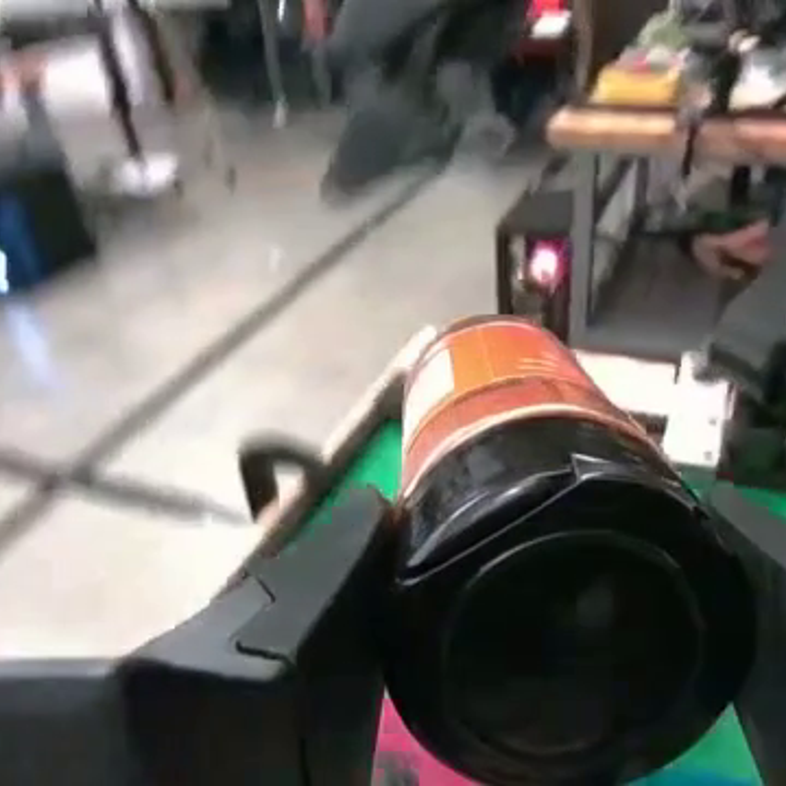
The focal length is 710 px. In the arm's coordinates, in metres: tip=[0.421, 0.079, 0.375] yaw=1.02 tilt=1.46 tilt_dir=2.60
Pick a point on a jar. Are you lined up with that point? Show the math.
Jar: at (529, 511)
Going straight down, the gripper lands at: (543, 523)
Gap right in the image ≈ -0.003 m
Gap up in the image ≈ -0.023 m
Image right, in the arm's axes = (cos(yaw), sin(yaw)) = (cos(1.02), sin(1.02)) = (0.523, 0.852)
Image up, in the arm's axes = (-sin(yaw), cos(yaw)) = (-0.852, 0.523)
Move = gap right × image right + gap up × image up = -0.003 × (0.523, 0.852) + (-0.023) × (-0.852, 0.523) = (0.018, -0.015) m
New position = tip + move = (0.421, 0.079) + (0.018, -0.015) = (0.439, 0.064) m
Length of the move = √(0.018² + (-0.015)²) = 0.023 m
Lined up (within 0.02 m)? 0.023 ≥ 0.02, so no
